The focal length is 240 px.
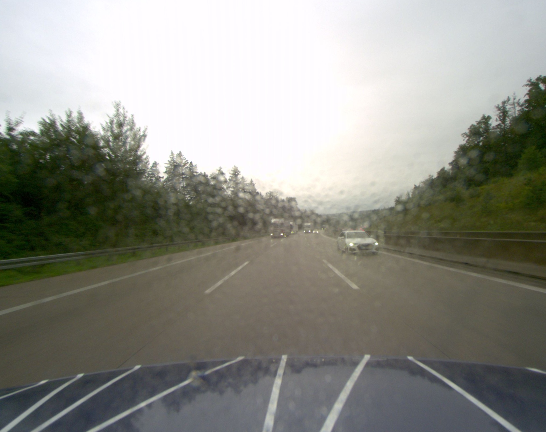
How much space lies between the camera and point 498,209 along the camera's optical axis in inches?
1464

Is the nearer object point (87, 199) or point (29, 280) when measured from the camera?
point (29, 280)

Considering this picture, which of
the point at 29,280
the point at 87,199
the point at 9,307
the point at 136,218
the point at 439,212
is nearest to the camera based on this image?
the point at 9,307

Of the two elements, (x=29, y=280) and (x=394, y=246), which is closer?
(x=29, y=280)

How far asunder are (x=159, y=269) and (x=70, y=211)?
10998 millimetres

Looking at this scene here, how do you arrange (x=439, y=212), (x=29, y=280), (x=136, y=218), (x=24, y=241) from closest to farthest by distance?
(x=29, y=280) → (x=24, y=241) → (x=136, y=218) → (x=439, y=212)

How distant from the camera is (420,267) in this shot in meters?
10.0

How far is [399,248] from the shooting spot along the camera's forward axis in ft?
48.5

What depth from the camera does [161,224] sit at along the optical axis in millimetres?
29838

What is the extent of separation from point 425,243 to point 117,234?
21.4 m

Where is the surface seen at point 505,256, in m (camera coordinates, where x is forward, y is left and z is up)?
(7.33, -7.42, -1.30)

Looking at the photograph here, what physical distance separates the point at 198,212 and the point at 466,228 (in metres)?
46.5

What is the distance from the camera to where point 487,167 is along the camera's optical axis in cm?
7737

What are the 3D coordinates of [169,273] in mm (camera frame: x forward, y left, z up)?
(10018, 4168, -2374)

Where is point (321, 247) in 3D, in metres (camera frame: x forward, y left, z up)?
(22.04, -4.52, -2.92)

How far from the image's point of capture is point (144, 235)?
25.3 meters

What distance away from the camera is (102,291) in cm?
733

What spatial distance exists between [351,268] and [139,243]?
19797 millimetres

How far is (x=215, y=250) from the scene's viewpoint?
70.5ft

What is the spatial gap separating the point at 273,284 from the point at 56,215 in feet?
58.9

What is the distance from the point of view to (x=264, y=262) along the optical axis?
1261cm

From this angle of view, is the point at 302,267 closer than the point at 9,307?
No

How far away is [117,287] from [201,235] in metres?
28.9
